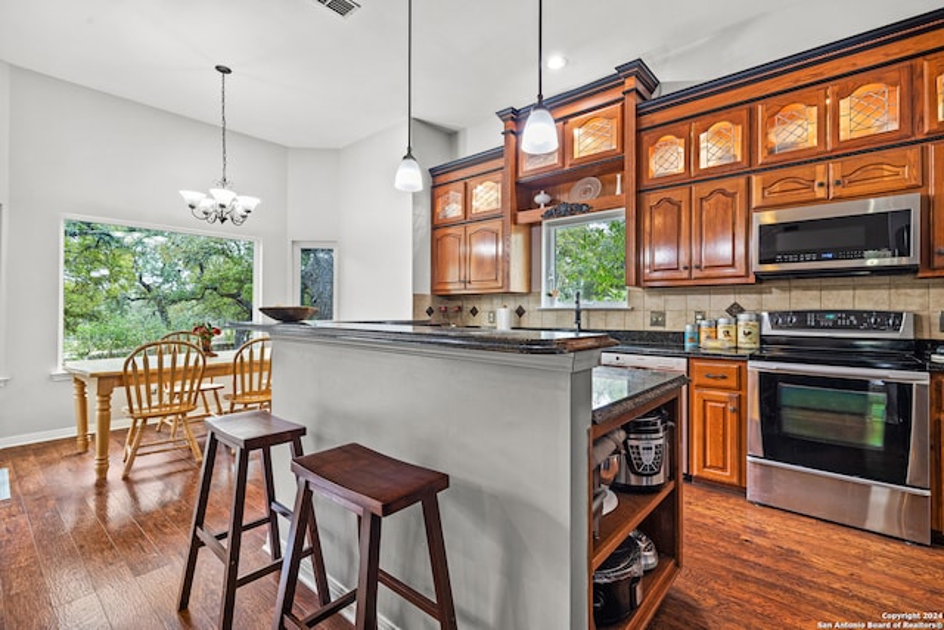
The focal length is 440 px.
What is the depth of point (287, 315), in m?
2.051
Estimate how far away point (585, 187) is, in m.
3.906
